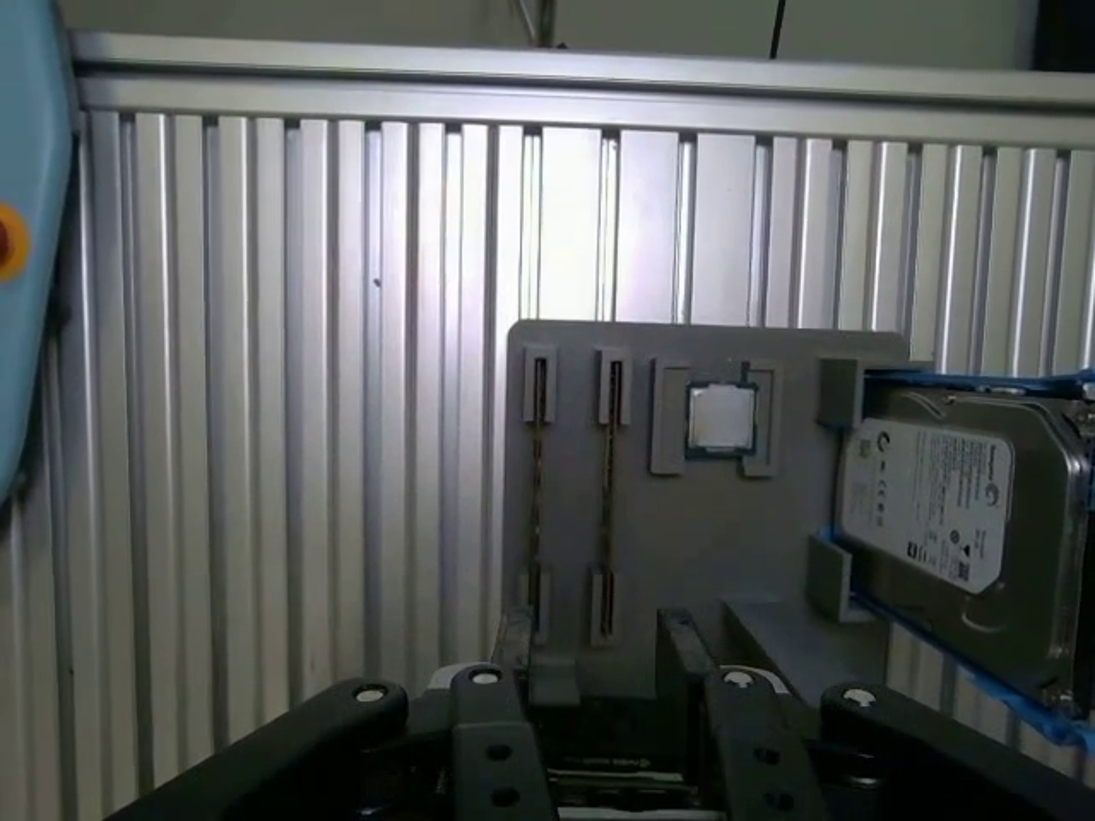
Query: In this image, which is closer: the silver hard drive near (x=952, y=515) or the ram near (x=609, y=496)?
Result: the silver hard drive
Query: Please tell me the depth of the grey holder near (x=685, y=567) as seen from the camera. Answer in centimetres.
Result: approximately 35.1 cm
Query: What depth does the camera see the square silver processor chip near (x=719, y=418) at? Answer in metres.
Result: approximately 0.334 m
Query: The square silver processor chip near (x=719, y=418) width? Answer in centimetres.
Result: approximately 3.3 cm
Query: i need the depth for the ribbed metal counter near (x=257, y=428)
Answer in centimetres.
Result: approximately 34.4 cm
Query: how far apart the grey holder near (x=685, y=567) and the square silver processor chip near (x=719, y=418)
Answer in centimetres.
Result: approximately 8.0 cm
